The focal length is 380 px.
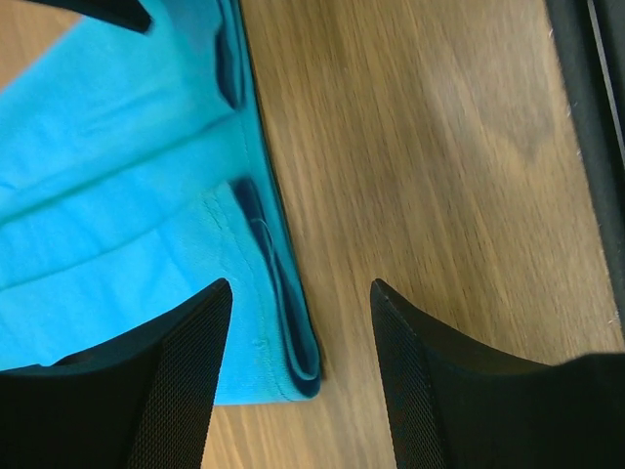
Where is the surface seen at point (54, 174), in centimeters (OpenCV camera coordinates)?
(-18.5, -4.6, 26.8)

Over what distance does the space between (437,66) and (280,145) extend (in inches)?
3.02

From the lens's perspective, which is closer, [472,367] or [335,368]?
[472,367]

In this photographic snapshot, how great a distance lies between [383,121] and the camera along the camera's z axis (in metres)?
0.159

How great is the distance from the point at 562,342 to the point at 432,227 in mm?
62

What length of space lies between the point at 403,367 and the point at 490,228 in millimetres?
75

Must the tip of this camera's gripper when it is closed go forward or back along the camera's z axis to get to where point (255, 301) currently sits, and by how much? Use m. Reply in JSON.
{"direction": "forward", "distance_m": 0.038}

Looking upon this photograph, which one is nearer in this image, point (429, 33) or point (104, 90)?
point (429, 33)

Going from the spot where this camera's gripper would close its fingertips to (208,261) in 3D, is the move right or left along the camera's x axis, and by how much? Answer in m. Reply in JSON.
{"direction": "left", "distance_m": 0.050}

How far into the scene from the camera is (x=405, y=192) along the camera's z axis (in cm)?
15.7

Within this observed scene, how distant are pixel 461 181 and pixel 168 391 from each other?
122 mm

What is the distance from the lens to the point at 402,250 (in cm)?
16.0

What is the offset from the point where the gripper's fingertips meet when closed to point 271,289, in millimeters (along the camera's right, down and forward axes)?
(-14, 5, 30)

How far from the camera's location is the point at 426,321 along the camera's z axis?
9.9cm

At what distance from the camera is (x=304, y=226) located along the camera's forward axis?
0.181 m

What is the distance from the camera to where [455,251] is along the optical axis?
15.0 cm

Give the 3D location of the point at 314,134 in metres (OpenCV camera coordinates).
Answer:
(0.000, -0.048, 0.174)

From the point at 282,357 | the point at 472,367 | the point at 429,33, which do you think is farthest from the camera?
the point at 282,357

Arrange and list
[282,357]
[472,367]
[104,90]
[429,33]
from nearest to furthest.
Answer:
[472,367] → [429,33] → [282,357] → [104,90]

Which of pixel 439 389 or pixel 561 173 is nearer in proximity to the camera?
pixel 439 389

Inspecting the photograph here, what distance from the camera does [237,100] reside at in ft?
0.620

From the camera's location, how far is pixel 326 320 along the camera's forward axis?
0.589 ft

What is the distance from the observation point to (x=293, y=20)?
0.174 m

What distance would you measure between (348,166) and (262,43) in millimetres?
76

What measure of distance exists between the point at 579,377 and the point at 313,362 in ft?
0.498

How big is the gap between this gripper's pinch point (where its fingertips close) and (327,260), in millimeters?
31

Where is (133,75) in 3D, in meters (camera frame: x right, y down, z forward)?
(-0.107, -0.096, 0.223)
